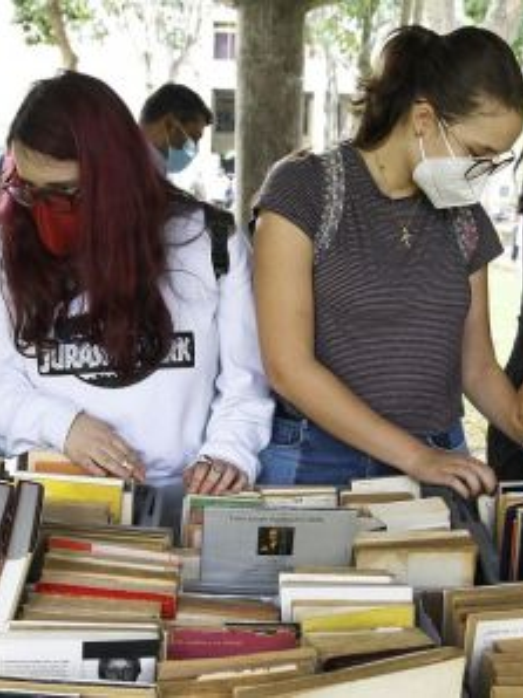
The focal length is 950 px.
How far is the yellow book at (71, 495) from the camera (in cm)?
160.5
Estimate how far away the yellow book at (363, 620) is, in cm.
122.6
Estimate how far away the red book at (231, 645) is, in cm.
118.0
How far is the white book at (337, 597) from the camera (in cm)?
125.2
